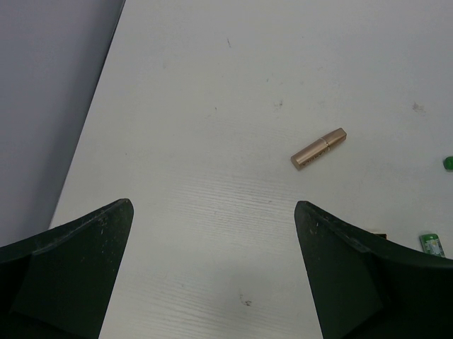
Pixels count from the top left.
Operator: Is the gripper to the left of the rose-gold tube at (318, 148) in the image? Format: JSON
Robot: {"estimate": true}
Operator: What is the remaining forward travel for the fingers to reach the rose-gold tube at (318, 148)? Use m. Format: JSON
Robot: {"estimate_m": 0.177}
